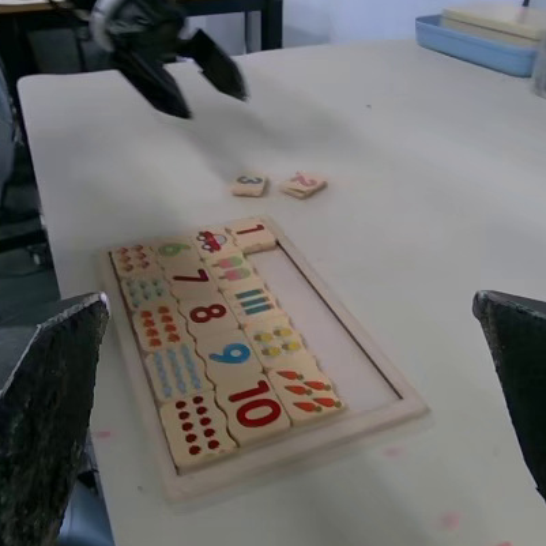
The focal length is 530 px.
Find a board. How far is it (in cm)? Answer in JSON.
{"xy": [287, 380], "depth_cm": 26.2}
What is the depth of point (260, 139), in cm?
51.7
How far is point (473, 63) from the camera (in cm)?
72.1
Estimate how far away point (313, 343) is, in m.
0.285
